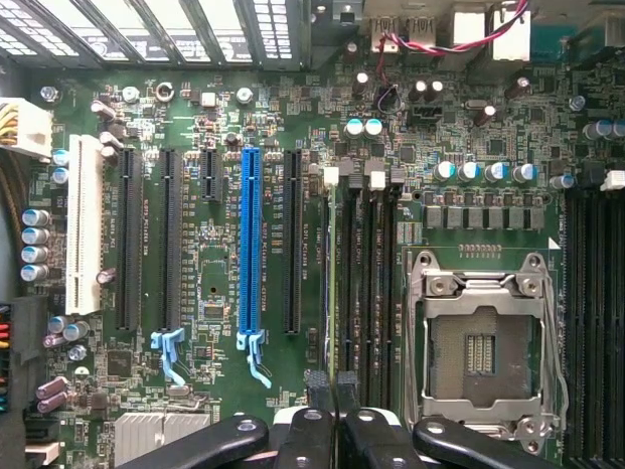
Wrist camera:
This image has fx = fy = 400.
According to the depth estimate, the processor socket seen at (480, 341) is 0.201 metres from the camera.
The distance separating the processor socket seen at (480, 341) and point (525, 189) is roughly 0.082 metres.
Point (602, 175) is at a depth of 0.190 metres.
